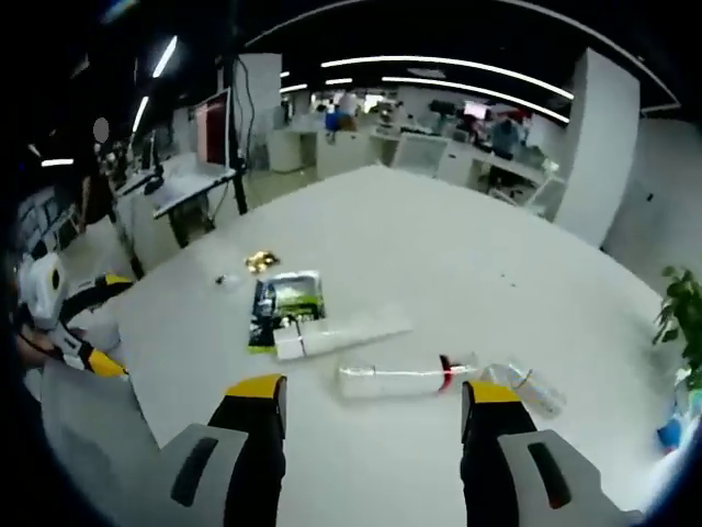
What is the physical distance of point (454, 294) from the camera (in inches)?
15.21

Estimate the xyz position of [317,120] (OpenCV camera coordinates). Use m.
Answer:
(-0.650, -2.117, 2.633)

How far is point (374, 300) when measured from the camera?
0.372 meters

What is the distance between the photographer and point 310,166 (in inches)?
139.86

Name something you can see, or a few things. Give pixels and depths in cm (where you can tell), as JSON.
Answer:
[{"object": "red band", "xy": [446, 373]}, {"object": "white tube", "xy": [340, 333], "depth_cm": 29.3}, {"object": "clear bottle", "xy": [529, 384]}]

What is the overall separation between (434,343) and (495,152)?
2.998 metres

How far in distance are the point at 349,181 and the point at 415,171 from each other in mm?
1089

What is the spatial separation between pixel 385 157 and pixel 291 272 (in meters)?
2.476

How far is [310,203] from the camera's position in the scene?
663 millimetres

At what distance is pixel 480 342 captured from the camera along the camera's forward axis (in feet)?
1.013

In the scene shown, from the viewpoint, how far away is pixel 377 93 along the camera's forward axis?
13.684 feet

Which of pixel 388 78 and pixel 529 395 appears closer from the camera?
pixel 529 395

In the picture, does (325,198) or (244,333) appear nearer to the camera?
(244,333)

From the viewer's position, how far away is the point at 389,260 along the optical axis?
1.491ft

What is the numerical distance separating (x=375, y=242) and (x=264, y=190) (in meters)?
2.910

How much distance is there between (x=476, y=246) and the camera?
51.7 centimetres

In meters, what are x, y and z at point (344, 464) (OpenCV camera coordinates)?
(-0.021, 0.200, 0.182)

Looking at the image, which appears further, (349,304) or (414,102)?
(414,102)
